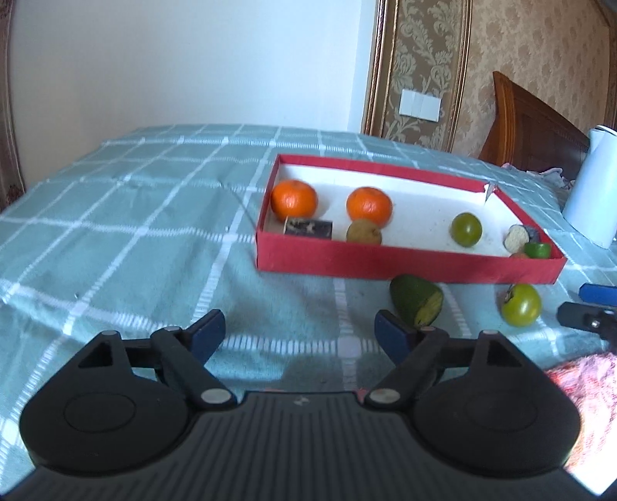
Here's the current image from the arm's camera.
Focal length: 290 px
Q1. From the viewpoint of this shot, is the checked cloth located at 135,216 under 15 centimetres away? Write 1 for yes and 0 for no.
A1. 0

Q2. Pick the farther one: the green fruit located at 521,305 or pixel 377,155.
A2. Pixel 377,155.

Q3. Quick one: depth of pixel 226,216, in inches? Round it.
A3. About 11 inches.

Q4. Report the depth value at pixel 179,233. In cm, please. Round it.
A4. About 24 centimetres.

